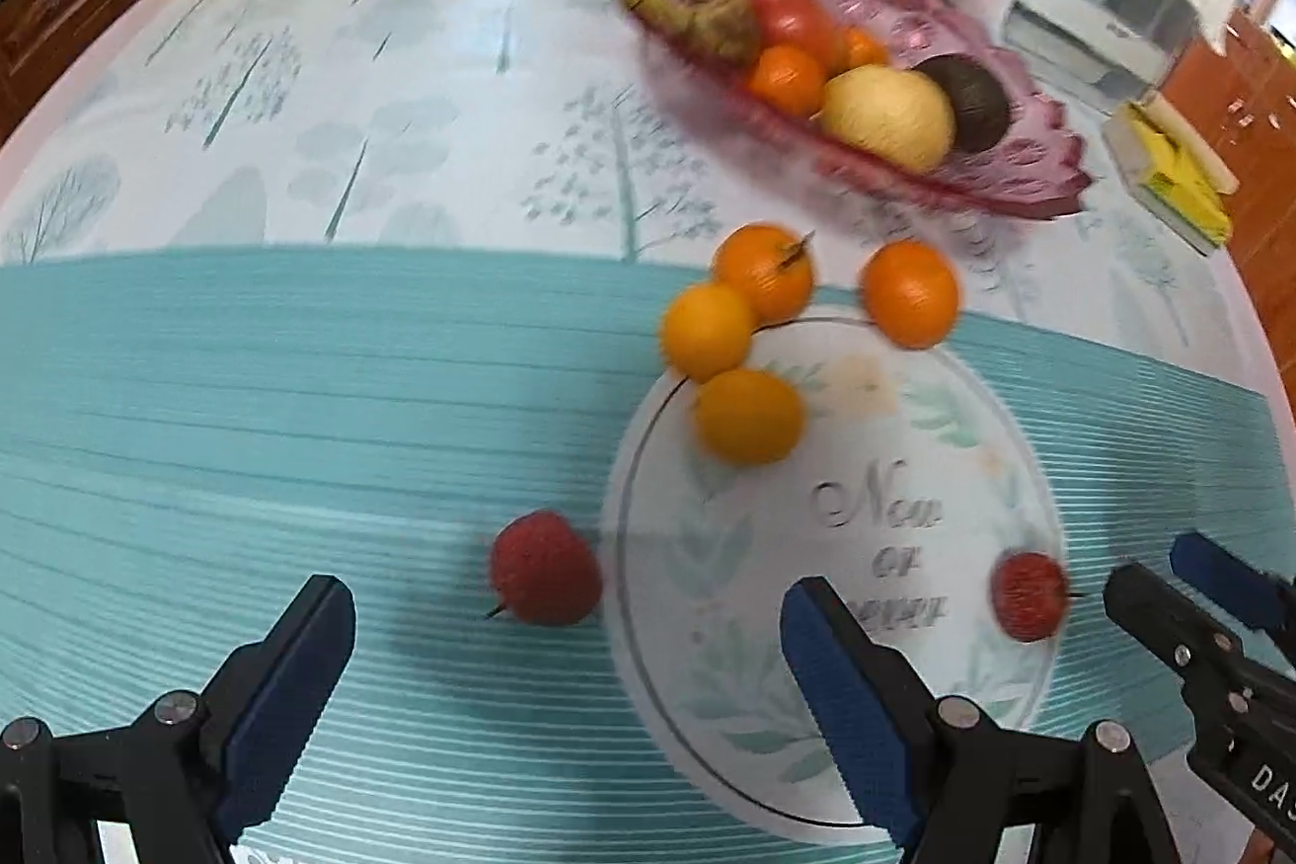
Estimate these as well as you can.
How wide must the gripper open to fit around the red fruit?
A: 14 mm
B: 31 mm
B
checking depth order, the red fruit or the teal tablecloth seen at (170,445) nearer the camera?
A: the teal tablecloth
B: the red fruit
B
What's the distance between the teal tablecloth and the red fruit seen at (545,569)?
A: 151 mm
B: 75 mm
C: 18 mm
D: 37 mm
A
